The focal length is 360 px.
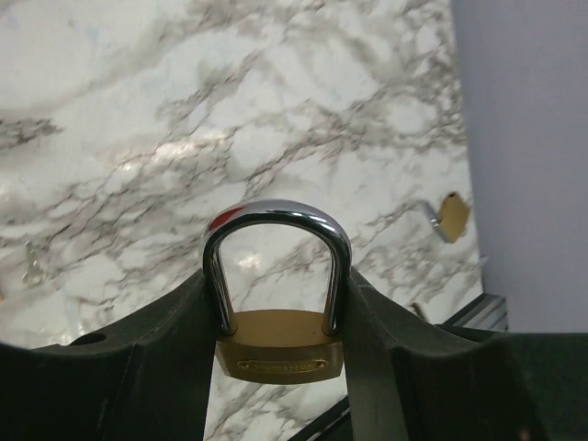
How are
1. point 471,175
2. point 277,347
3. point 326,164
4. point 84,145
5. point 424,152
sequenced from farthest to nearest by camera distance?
1. point 471,175
2. point 424,152
3. point 326,164
4. point 84,145
5. point 277,347

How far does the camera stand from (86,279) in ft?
0.95

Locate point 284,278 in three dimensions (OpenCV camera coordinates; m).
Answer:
(-0.014, 0.060, 0.401)

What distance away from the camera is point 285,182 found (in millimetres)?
395

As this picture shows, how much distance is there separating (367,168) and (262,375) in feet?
1.17

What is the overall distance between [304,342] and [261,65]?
0.31 m

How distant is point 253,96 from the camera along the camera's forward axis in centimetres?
36.7

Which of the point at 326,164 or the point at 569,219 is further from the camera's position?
the point at 569,219

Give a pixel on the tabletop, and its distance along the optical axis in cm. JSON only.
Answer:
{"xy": [139, 111], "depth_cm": 30.6}

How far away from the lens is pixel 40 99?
0.27m

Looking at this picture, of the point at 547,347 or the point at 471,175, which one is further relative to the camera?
the point at 471,175

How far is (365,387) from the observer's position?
85mm

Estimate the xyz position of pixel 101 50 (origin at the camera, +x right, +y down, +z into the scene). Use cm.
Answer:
(-15.7, -14.1, 28.7)

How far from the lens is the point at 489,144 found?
0.60 m

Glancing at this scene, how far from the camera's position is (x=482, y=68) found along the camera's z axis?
1.896 ft

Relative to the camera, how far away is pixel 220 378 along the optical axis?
364 mm

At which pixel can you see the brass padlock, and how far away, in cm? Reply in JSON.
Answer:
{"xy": [280, 348], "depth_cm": 14.6}

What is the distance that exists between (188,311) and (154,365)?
0.086ft

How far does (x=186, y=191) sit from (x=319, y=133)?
0.17 meters
